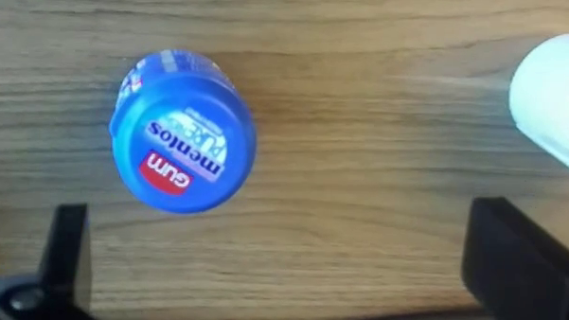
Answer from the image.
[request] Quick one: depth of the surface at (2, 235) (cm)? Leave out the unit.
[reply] 35.5
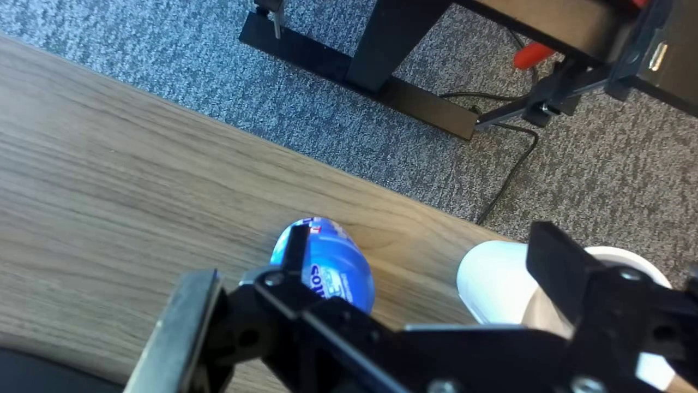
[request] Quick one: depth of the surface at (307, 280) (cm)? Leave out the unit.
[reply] 13.2
